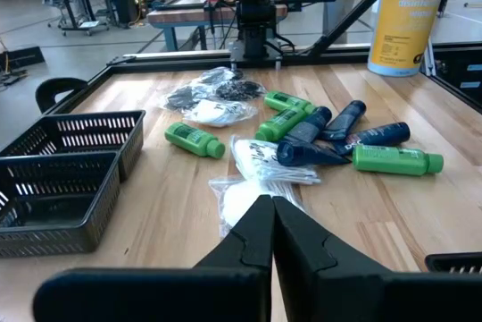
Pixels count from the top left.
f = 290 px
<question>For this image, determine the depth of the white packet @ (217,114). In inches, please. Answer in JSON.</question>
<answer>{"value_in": 19.0}</answer>
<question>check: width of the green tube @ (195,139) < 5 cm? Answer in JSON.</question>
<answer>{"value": true}</answer>
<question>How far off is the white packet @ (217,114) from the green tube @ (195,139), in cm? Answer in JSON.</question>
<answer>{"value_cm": 9.0}</answer>
